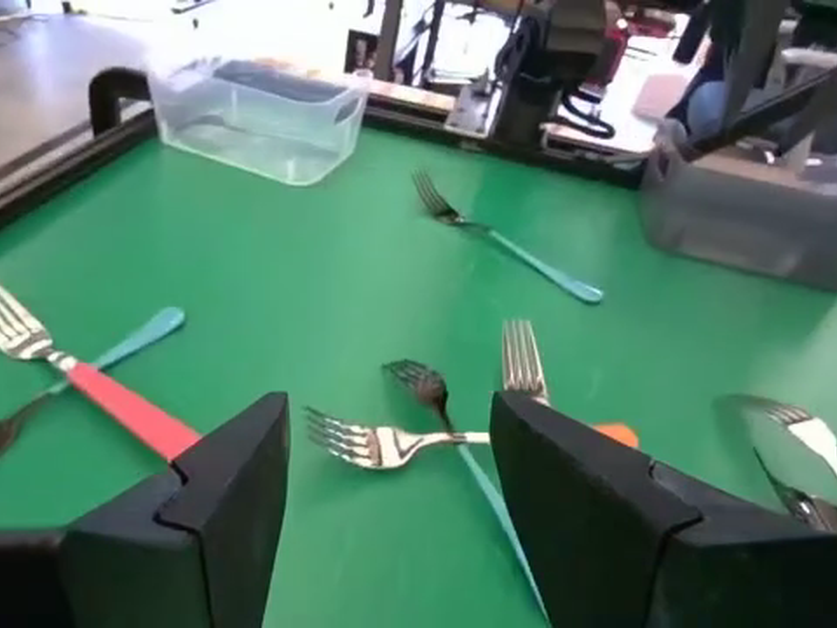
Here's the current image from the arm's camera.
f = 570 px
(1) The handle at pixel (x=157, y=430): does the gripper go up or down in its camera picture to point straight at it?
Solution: down
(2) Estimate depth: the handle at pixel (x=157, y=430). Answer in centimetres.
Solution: 28.5 centimeters
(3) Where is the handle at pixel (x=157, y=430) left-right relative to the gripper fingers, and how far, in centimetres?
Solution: 10.3 centimeters to the left
